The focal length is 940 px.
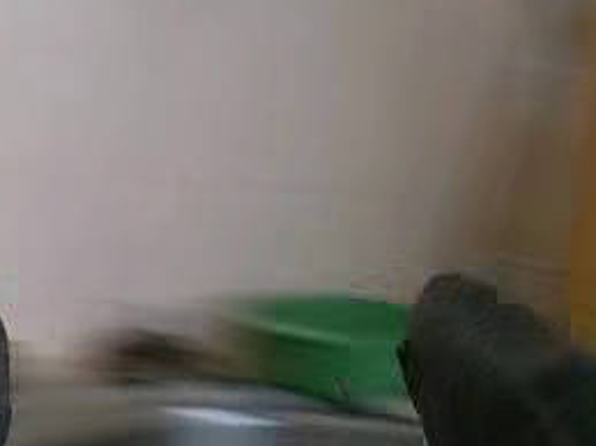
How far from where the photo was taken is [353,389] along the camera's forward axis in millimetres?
545

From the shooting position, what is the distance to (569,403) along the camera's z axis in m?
0.07

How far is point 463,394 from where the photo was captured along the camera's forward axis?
3.45 inches

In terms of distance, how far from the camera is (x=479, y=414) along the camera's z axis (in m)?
0.08

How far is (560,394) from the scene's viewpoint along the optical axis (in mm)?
74
